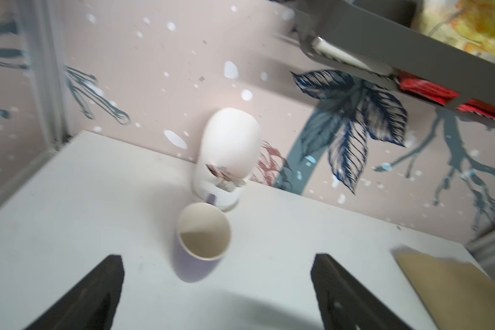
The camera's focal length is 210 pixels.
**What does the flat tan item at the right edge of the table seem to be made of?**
Cardboard or brown paper

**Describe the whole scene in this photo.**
A small cup stands on a white table in front of a rounded white holder, with dark gripper fingers at the bottom of the view. Behind the table is a pale pinkish surface decorated with dark leaves, branching plant shapes and white spots. A grey shelf or bin holding colourful packaging juts in at the upper right, and a flat tan item lies at the right edge.

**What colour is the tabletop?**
White

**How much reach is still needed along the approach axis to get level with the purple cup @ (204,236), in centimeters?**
18.1 cm

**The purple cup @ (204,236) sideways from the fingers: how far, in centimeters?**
left: 2.6 cm

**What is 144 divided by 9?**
144 divided by 9 is 16.

